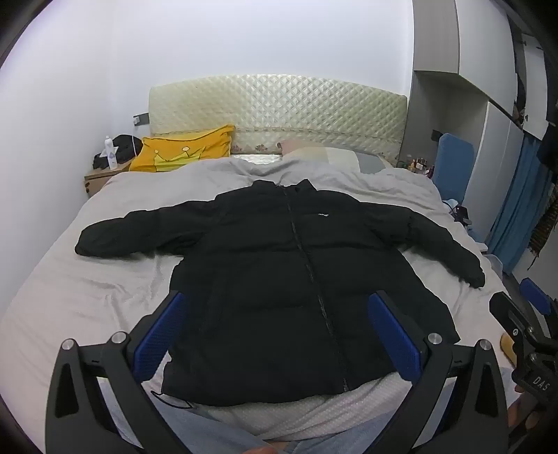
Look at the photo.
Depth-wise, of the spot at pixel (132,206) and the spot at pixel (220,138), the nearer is the spot at pixel (132,206).
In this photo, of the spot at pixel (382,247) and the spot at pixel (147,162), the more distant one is the spot at pixel (147,162).
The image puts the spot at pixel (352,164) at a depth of ninety-nine centimetres.
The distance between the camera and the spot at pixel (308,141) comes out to one hundred sixteen centimetres.
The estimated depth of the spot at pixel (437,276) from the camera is forty-four centimetres.
